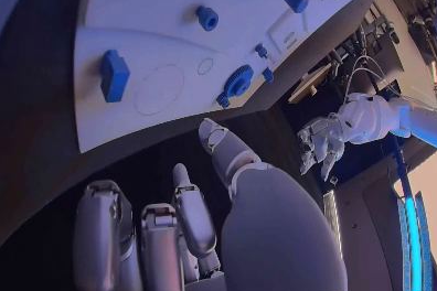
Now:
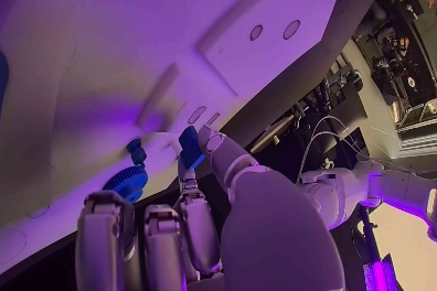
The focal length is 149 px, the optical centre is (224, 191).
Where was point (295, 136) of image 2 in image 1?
[332, 87]
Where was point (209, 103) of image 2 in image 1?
[295, 33]
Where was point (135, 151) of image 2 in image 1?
[262, 50]
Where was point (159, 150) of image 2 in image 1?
[262, 60]
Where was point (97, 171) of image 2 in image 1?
[239, 58]
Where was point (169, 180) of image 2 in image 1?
[248, 96]
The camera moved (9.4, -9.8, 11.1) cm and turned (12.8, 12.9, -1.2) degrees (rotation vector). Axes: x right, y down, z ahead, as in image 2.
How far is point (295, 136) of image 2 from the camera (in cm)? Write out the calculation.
Match in image 1: (332, 87)
Lens distortion: too large to triangulate
Estimated depth ≈ 227.9 cm
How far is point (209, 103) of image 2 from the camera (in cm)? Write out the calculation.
Match in image 1: (295, 33)
Lens distortion: too large to triangulate
Estimated depth ≈ 14.2 cm
